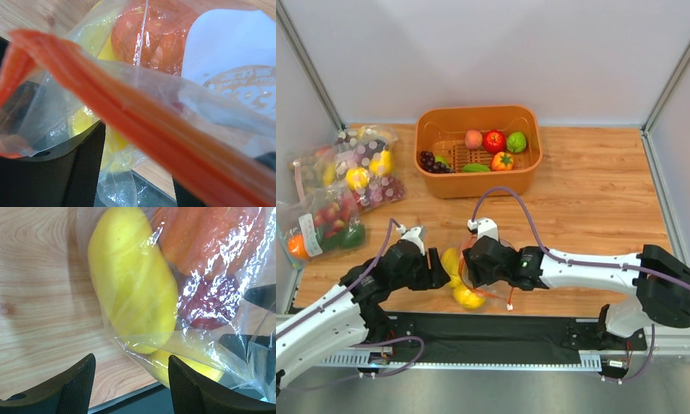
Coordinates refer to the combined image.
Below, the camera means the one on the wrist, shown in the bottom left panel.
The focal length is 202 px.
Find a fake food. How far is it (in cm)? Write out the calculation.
Position in the image: (134, 284)
Edges: (93, 283), (166, 262)
Size in pixels = √((166 - 93)² + (283 - 262)²) = 76 px
Actual size ≈ 5.8 cm
Distance from the camera = focal length × actual size / size in pixels = 202 × 5.8 / 76 = 15.4 cm
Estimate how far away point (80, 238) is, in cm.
16.4
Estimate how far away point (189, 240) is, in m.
0.15
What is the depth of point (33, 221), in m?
0.15
